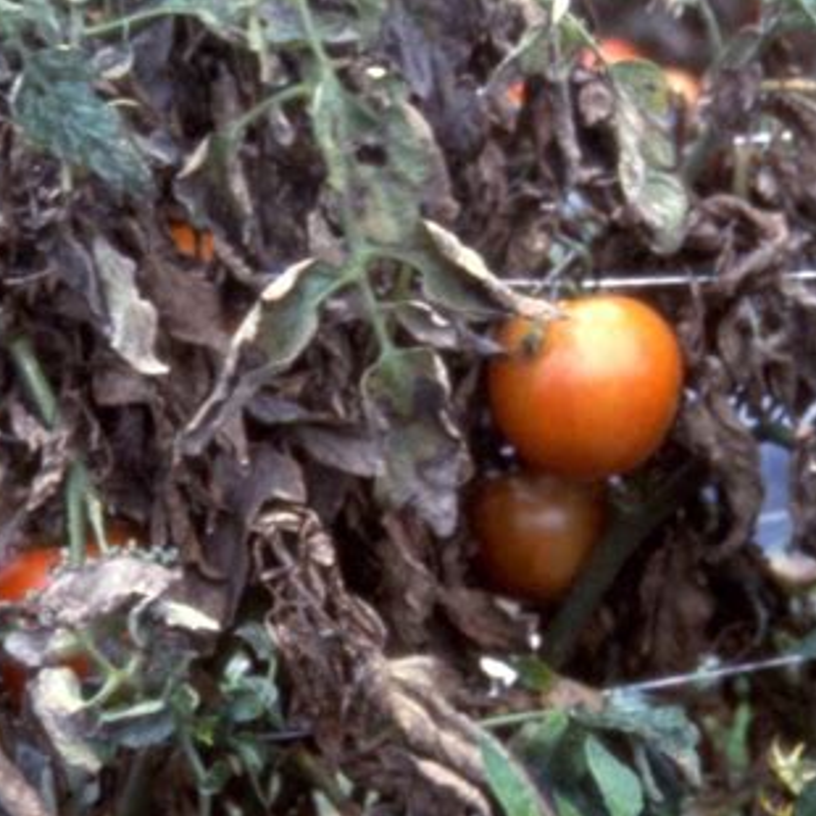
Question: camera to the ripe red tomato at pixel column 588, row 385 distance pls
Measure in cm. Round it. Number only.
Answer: 170

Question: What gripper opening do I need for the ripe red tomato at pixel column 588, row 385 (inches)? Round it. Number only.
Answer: 3

